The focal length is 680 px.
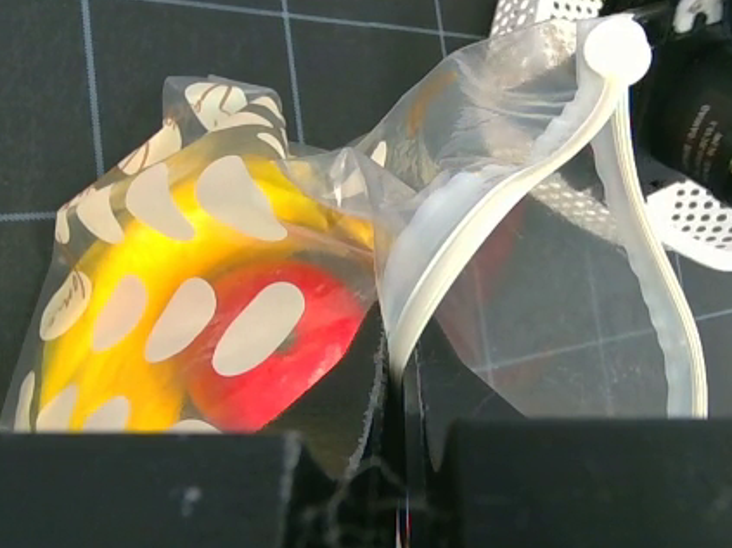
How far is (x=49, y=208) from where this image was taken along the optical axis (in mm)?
310

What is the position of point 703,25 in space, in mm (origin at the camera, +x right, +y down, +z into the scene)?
(127, -94, 242)

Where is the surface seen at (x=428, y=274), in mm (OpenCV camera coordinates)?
(11, 0, 121)

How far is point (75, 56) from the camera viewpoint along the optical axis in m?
0.32

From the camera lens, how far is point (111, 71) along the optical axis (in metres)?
0.33

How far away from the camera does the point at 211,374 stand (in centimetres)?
25.6

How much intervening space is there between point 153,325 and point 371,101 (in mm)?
200

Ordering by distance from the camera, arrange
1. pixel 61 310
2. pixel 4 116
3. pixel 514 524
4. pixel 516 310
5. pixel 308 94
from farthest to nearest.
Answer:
pixel 516 310 → pixel 308 94 → pixel 4 116 → pixel 61 310 → pixel 514 524

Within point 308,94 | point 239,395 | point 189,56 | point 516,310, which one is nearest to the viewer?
point 239,395

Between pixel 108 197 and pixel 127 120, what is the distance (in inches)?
2.21

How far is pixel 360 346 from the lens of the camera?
0.396 ft

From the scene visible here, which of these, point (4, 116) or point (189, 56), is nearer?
point (4, 116)

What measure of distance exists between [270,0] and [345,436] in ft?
1.12

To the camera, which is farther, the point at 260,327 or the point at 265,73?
the point at 265,73

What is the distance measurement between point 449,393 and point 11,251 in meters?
0.26

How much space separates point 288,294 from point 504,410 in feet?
0.61

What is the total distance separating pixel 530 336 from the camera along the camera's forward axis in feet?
1.44

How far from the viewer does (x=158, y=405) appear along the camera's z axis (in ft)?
0.82

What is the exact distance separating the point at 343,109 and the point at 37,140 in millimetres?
159

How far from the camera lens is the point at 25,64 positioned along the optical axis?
0.31 m

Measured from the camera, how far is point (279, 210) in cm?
28.0

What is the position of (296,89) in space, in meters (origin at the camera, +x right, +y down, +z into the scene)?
(-0.038, -0.103, 0.375)

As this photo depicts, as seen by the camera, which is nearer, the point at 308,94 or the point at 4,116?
the point at 4,116
